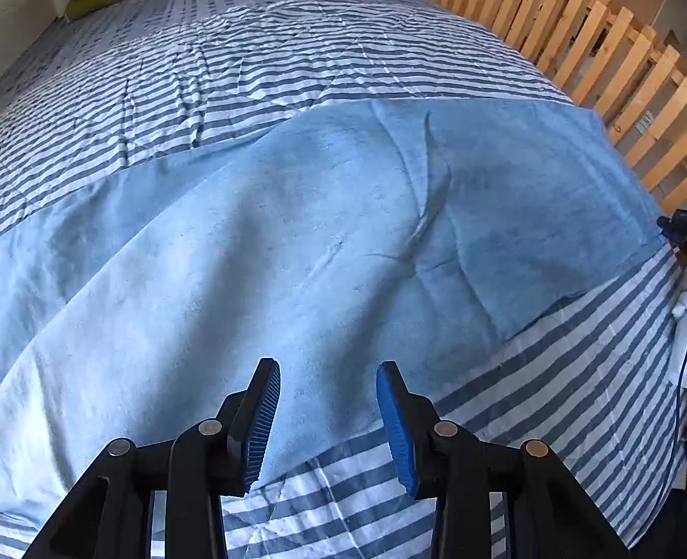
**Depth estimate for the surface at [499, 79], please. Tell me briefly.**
The depth is 35.8 centimetres.

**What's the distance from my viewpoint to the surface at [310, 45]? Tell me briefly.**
Around 32.5 centimetres.

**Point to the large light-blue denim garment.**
[275, 222]

